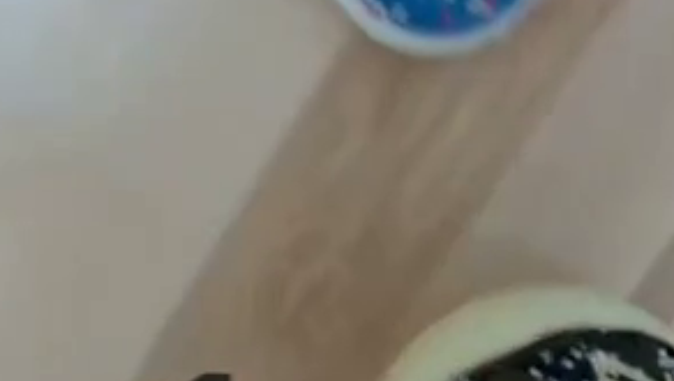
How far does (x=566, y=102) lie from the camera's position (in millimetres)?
173

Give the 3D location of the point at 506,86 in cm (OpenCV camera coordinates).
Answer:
(3.7, -2.2, 17.0)

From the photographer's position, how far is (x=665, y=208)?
0.590 ft

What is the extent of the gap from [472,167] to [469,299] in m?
0.030

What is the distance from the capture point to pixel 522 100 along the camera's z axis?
0.171 metres

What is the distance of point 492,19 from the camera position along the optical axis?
15.3cm

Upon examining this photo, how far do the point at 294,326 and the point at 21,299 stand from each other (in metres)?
0.060

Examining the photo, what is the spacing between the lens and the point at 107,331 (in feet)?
0.529

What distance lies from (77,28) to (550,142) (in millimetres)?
105

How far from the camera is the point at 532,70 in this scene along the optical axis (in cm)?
17.1

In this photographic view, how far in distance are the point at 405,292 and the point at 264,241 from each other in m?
0.035

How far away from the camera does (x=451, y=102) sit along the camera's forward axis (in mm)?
168

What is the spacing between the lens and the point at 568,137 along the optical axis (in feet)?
0.570

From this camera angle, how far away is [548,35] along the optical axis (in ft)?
0.559

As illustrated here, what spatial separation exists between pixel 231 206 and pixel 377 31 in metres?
0.047

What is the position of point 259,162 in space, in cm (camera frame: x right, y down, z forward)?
(-1.7, -0.6, 16.3)

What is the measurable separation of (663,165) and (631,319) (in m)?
0.042

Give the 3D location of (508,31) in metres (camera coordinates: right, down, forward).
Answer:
(0.037, -0.034, 0.169)
